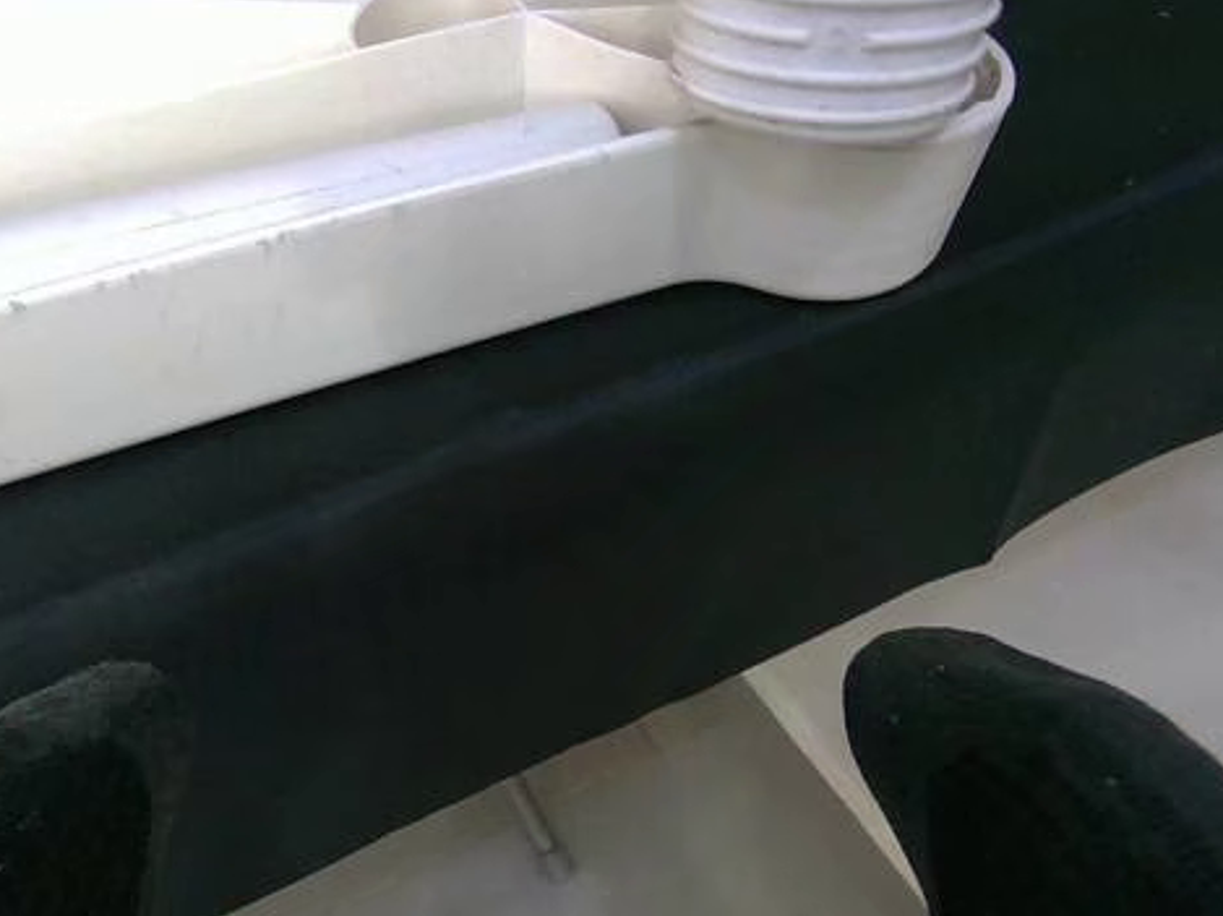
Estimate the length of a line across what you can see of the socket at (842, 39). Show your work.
True size ≈ 4.9 cm
Endpoints: (674, 39), (989, 39)
Size in pixels = 989 - 674 = 315 px
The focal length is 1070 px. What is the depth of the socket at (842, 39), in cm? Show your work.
Distance from the camera = focal length * true size / size in pixels = 1070 * 4.9 / 315 = 16.6 cm
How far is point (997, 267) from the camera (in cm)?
22.1
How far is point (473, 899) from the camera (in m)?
0.86
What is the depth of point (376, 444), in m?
0.20
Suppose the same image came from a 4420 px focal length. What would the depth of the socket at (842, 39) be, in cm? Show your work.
Distance from the camera = focal length * true size / size in pixels = 4420 * 4.9 / 315 = 68.8 cm
